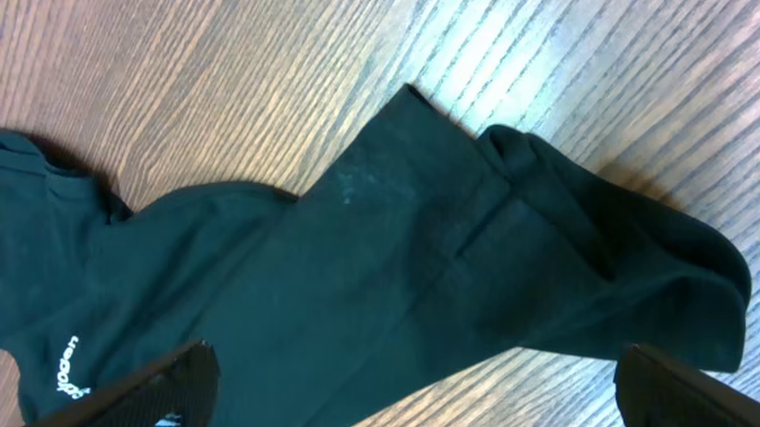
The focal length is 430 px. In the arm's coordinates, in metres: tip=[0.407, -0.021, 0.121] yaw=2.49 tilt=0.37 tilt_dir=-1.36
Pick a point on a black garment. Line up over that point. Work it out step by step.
Black garment: pixel (456, 252)
Spot straight below the gripper: (488, 230)
Offset right in the image ~ -0.016 m
Offset up in the image ~ -0.014 m
Image right, in the arm's axes = (cos(yaw), sin(yaw)) = (cos(2.49), sin(2.49)) = (-0.795, 0.606)
Image up, in the arm's axes = (-sin(yaw), cos(yaw)) = (-0.606, -0.795)
Move = offset right * image right + offset up * image up = -0.016 * (-0.795, 0.606) + (-0.014) * (-0.606, -0.795) = (0.021, 0.001) m
Goal = tip + move = (0.407, -0.021) + (0.021, 0.001) = (0.428, -0.020) m
Distance to move = sqrt(0.021**2 + 0.001**2) = 0.021 m
Already lined up (within 0.02 m)? 0.021 >= 0.02, so no
